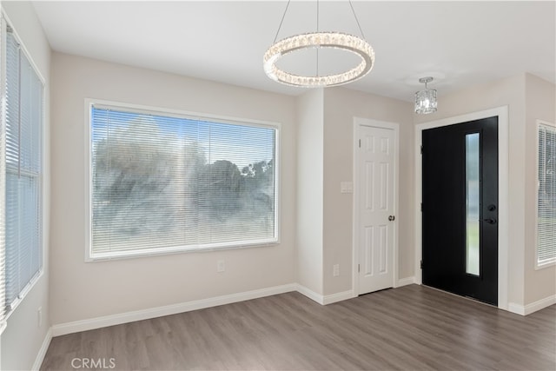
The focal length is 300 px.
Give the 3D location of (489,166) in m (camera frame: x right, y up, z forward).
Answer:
(2.45, 0.22, 3.50)

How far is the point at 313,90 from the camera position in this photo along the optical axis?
3.72 m

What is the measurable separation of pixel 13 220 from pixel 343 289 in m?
3.23

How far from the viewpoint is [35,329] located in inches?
85.9

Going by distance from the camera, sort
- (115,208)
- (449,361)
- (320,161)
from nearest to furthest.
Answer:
(449,361) → (115,208) → (320,161)

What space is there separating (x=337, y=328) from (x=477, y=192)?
2.34 m

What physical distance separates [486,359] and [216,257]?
267cm

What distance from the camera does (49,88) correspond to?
8.84 ft

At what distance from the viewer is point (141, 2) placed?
204cm

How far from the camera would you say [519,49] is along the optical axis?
2.69 meters

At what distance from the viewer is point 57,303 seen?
2730 millimetres

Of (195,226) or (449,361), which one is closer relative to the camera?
(449,361)

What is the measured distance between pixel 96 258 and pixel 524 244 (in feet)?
14.3

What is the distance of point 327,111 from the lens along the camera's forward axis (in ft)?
11.8

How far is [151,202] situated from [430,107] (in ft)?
10.3

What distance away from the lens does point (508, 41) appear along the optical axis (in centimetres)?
253

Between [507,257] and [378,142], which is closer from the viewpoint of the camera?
[507,257]

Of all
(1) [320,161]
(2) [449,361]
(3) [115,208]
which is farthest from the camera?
(1) [320,161]

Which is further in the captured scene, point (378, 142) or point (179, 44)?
point (378, 142)

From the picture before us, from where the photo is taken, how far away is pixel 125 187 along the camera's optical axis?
3055 mm

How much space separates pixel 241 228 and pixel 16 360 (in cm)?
230

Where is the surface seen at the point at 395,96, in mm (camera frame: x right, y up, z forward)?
(1579, 1189, 4059)

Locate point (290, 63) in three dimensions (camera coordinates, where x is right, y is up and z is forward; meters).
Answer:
(0.12, 1.20, 2.99)
